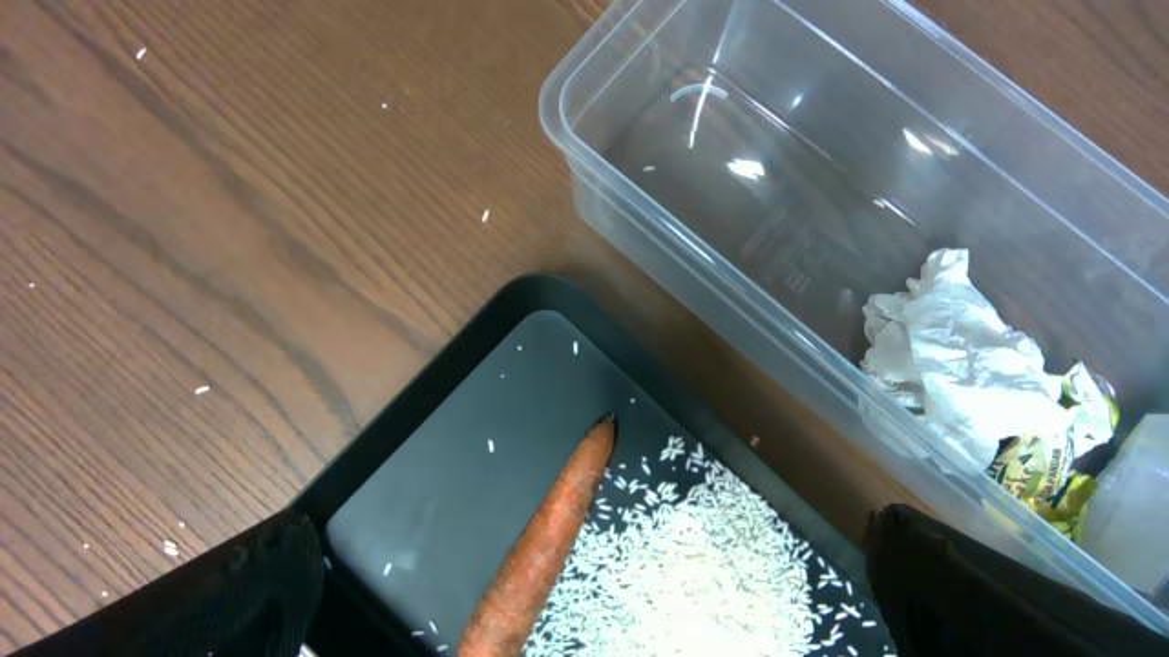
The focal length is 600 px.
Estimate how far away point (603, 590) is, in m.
0.284
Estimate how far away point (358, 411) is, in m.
0.297
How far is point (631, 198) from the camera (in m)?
0.217
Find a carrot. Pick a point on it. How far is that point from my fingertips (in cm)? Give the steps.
Where the fingertips would meet: pixel (582, 539), depth ≈ 9.5 cm
Carrot: pixel (514, 601), depth ≈ 26.3 cm
Forward = object depth − fingertip depth = 26.3 − 9.5 = 16.8 cm
Right of the fingertips ≈ -3.2 cm
Down from the fingertips ≈ 8.7 cm
Distance = √(forward² + right² + down²) = √(16.8² + (-3.2)² + 8.7²) = 19.2 cm
